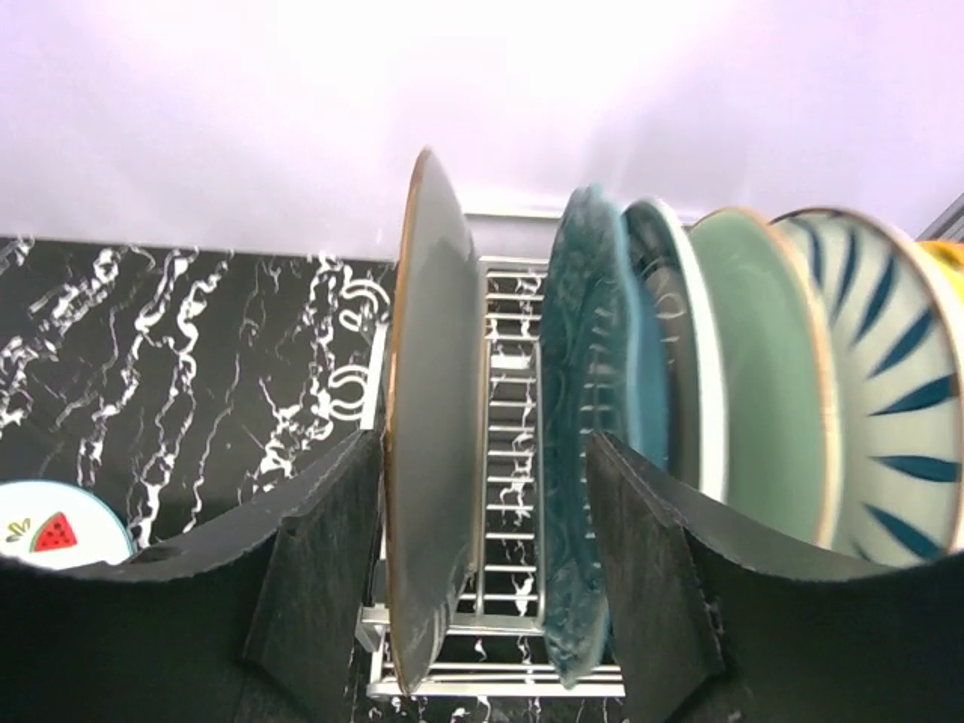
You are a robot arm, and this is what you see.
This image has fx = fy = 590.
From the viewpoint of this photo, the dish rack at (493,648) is 46 centimeters away.
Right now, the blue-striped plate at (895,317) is 16 centimeters from the gripper tips.
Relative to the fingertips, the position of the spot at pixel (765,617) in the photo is lower.
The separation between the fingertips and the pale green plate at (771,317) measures 12 centimeters.
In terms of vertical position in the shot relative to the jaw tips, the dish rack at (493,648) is further down.
